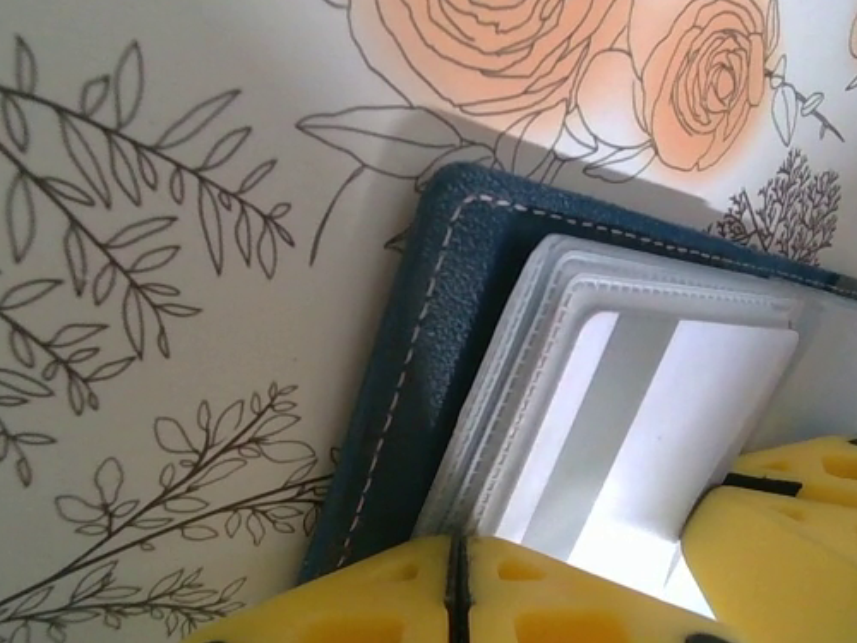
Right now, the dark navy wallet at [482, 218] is 49 millimetres from the gripper tips.
